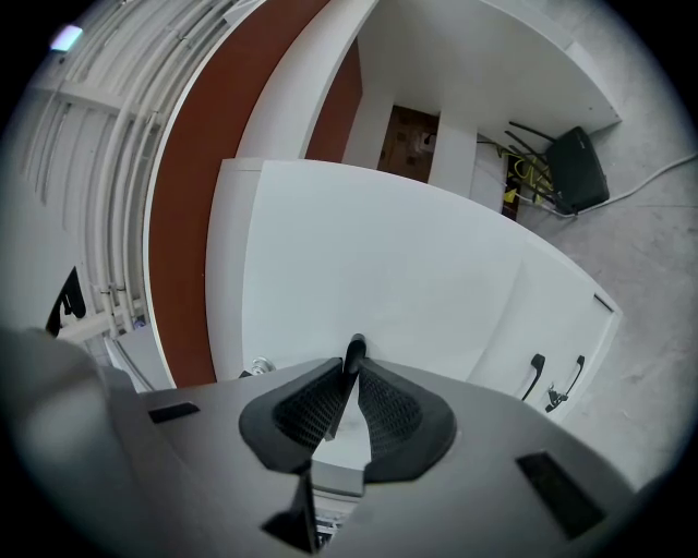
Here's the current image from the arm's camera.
depth to the drawer at <414, 274> = 10.1 cm
depth at the spot at <281, 302> = 11.1 cm
the spot at <449, 170> depth (from camera) = 42.7 cm
line length the drawer at <414, 274> to the spot at <426, 218> = 3.7 cm
sensor-to-spot at <374, 245> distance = 10.2 cm
